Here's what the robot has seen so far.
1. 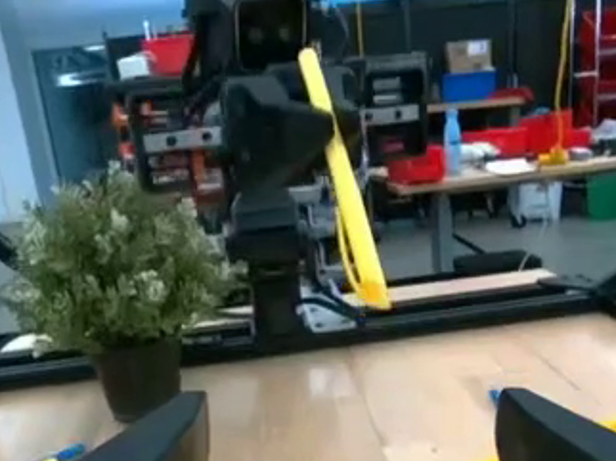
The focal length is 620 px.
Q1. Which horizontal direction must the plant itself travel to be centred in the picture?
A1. right

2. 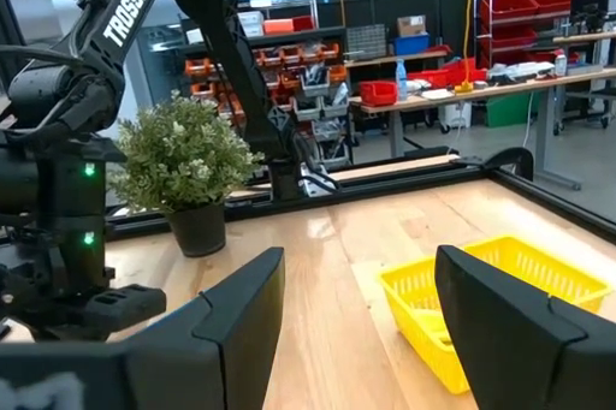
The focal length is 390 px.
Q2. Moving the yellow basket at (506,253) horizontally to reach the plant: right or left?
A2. left

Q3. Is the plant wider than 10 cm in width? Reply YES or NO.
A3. YES

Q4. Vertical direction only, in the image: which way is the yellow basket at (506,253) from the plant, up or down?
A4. down

